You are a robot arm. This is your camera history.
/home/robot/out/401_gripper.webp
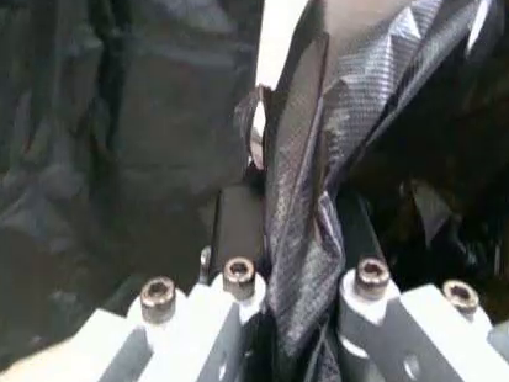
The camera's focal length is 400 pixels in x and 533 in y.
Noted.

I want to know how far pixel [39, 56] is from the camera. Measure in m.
0.292 metres
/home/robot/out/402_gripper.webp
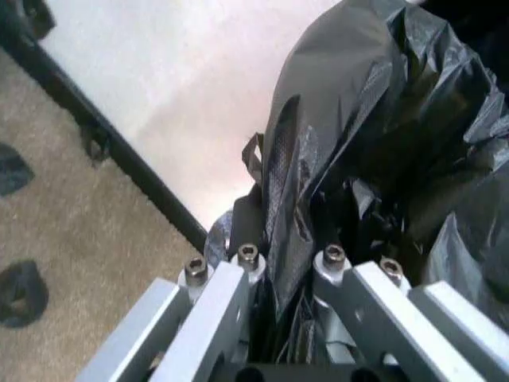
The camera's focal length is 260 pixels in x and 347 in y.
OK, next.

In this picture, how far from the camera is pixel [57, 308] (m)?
0.360 metres
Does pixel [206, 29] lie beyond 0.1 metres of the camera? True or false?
true
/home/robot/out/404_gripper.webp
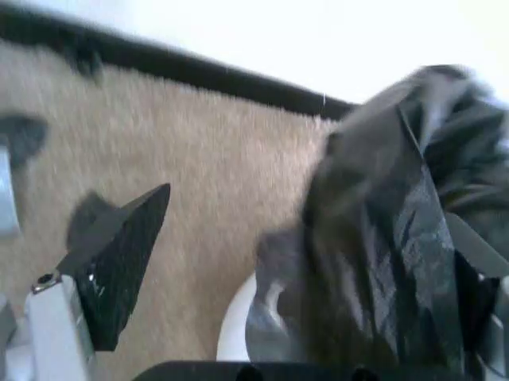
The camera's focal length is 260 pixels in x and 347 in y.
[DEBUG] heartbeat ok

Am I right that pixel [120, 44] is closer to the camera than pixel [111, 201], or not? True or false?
false
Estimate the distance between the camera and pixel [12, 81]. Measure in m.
0.339 metres
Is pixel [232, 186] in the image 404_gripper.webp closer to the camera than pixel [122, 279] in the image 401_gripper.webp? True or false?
false
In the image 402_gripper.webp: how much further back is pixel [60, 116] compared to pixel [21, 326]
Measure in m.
0.091 metres
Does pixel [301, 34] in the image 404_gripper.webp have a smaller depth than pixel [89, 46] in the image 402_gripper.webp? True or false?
false
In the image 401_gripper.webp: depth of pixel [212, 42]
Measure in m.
0.376 metres
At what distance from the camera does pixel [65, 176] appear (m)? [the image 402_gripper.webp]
0.405 metres
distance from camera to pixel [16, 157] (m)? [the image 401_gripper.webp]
0.296 metres
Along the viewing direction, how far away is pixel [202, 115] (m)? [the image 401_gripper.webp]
0.382 metres
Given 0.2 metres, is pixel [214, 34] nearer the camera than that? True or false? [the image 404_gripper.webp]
false
